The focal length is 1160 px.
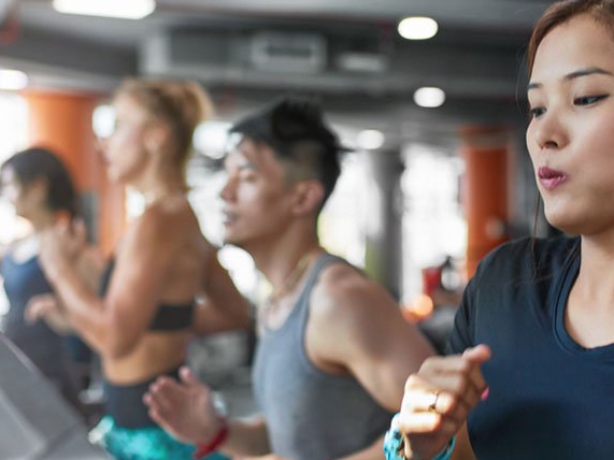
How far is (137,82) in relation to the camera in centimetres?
312

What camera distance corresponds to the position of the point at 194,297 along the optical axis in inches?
116

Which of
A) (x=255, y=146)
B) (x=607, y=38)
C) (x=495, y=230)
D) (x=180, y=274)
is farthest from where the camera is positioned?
(x=495, y=230)

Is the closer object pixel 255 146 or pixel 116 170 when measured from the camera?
pixel 255 146

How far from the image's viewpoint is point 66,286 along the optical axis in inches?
114

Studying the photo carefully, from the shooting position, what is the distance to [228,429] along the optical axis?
2.03m

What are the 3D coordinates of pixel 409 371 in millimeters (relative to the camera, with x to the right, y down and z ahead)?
(156, 216, 1761)

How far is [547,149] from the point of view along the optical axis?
1.07m

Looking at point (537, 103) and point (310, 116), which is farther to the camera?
point (310, 116)

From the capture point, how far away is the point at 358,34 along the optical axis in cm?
930

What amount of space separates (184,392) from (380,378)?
14.4 inches

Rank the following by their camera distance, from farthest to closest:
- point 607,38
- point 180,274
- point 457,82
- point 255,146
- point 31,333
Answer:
point 457,82, point 31,333, point 180,274, point 255,146, point 607,38

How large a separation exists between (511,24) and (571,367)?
7.49 meters

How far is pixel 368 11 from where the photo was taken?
25.3ft

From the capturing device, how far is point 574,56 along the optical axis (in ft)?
3.53

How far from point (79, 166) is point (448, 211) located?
7893mm

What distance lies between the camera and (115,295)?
109 inches

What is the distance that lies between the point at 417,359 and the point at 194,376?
43 cm

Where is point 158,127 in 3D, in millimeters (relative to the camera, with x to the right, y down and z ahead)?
(-385, -267, 3063)

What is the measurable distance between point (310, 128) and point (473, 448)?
1.15 metres

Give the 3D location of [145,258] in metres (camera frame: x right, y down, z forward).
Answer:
(-0.38, 0.07, 2.80)

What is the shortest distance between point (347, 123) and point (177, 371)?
10.4 m

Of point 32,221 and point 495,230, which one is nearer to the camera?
point 32,221
